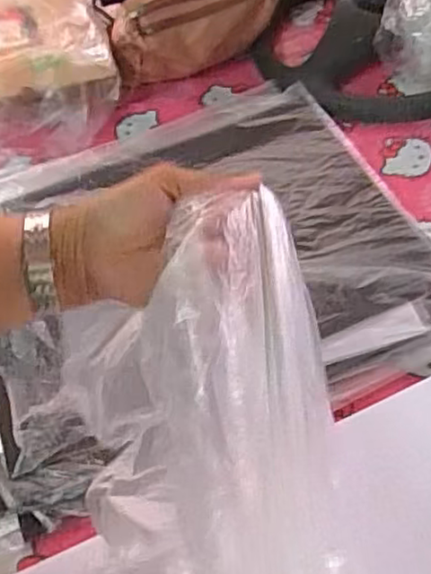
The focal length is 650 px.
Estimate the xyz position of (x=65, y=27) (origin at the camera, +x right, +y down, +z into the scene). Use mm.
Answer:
(-225, -394, 992)

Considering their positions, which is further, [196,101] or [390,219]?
[196,101]

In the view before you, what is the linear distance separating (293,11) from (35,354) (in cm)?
75.5

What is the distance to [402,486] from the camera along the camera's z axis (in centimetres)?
56.4

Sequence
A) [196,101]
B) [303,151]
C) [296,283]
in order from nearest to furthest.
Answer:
[296,283] → [303,151] → [196,101]

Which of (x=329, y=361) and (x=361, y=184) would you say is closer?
(x=329, y=361)

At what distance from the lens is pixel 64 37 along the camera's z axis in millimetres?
970

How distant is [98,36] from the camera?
954 millimetres

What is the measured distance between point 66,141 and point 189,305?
0.659 m

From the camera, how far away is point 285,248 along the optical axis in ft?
1.213

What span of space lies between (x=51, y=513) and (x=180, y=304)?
14.81 inches

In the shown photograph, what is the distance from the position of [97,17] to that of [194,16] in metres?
0.172

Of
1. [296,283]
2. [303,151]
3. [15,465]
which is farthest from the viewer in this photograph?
[303,151]

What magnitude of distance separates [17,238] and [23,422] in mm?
316

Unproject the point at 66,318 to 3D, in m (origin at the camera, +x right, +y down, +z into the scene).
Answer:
(-0.157, 0.033, 0.712)

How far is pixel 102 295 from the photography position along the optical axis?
0.403m

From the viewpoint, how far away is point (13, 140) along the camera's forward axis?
0.920 meters

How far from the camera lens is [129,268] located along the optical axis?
0.393 m

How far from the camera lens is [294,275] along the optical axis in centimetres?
36.9

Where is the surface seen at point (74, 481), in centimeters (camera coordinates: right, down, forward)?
(-13.0, 18.1, 62.8)

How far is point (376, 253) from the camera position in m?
0.735

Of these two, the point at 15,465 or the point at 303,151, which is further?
the point at 303,151

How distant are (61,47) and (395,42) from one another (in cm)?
47.8
